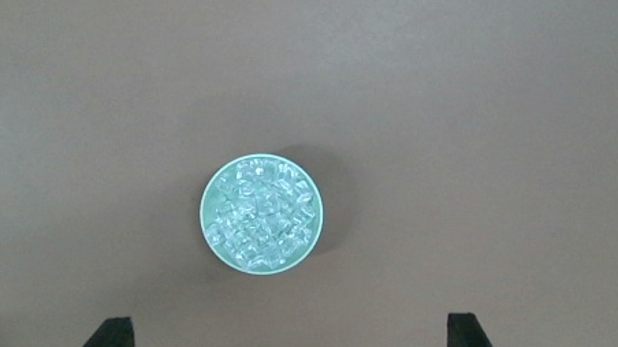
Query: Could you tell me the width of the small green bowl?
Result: approx. 13.5 cm
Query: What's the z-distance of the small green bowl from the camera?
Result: approx. 58.5 cm
